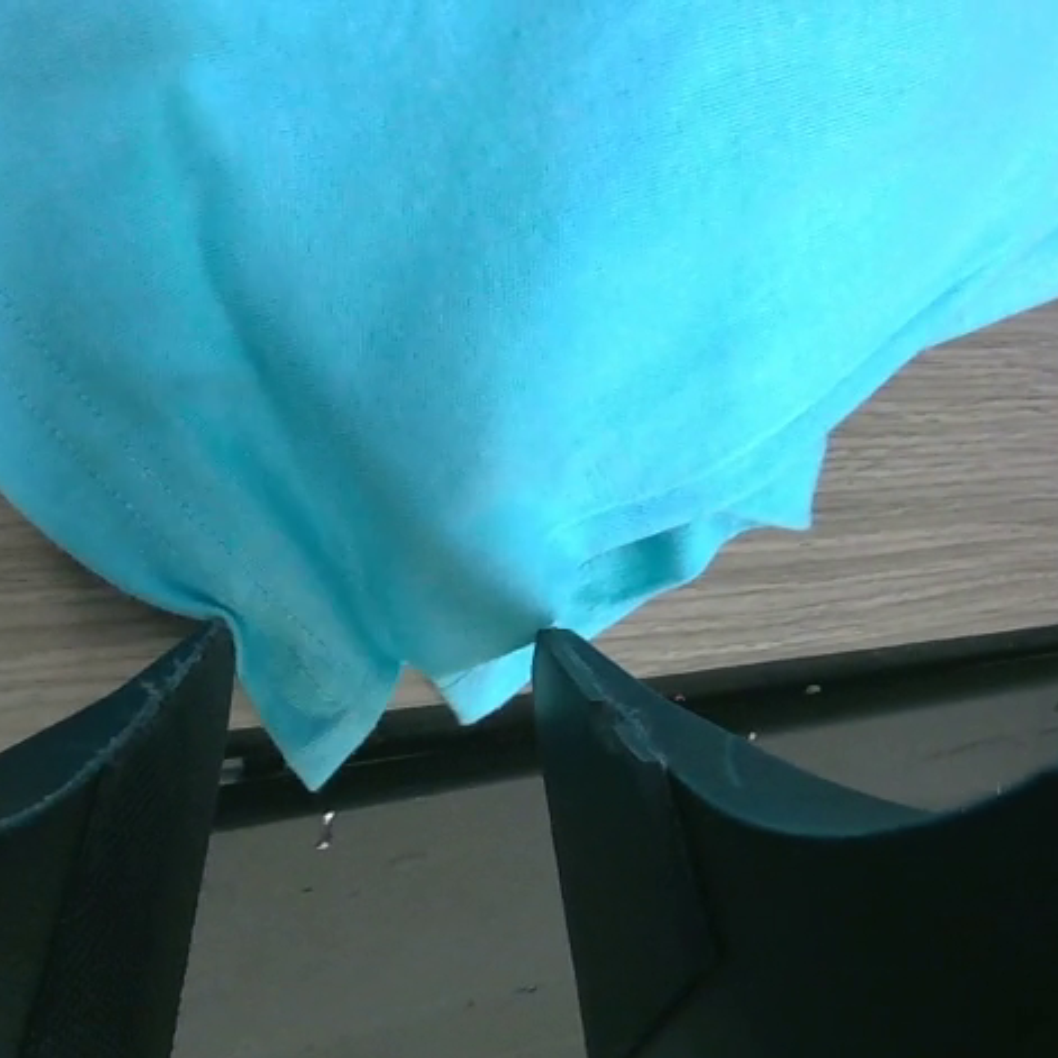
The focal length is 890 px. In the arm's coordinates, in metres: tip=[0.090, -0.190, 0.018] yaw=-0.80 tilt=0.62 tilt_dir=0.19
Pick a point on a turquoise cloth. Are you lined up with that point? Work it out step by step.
Turquoise cloth: at (391, 331)
Spot straight below the gripper: (386, 652)
Offset right in the picture ≈ 0.000 m
Offset up in the picture ≈ 0.054 m
Picture right, in the arm's axes = (cos(yaw), sin(yaw)) = (cos(-0.80), sin(-0.80)) = (0.697, -0.717)
Picture up, in the arm's axes = (-sin(yaw), cos(yaw)) = (0.717, 0.697)
Move = offset right * picture right + offset up * picture up = 0.000 * (0.697, -0.717) + 0.054 * (0.717, 0.697) = (0.039, 0.038) m
Target = tip + move = (0.090, -0.190) + (0.039, 0.038) = (0.129, -0.152) m
Length of the move = sqrt(0.039^2 + 0.038^2) = 0.054 m
Lined up (within 0.02 m)? 0.054 >= 0.02, so no
